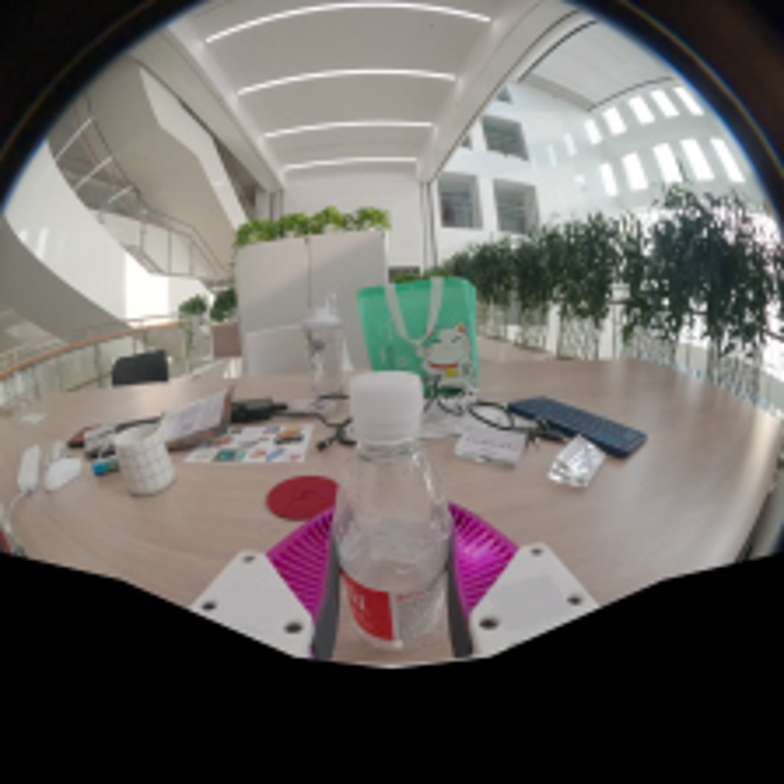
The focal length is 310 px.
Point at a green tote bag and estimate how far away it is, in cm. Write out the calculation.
Location: (425, 327)
Edges: (364, 337), (475, 331)
Size in the image = sqrt((475 - 364)**2 + (337 - 331)**2) = 111 px
Real size ~ 24.2 cm
Distance from the camera = focal length * real size / size in the image = 310 * 24.2 / 111 = 67.6 cm
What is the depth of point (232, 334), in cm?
282.3
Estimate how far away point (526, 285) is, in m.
3.099
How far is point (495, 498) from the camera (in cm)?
31.0
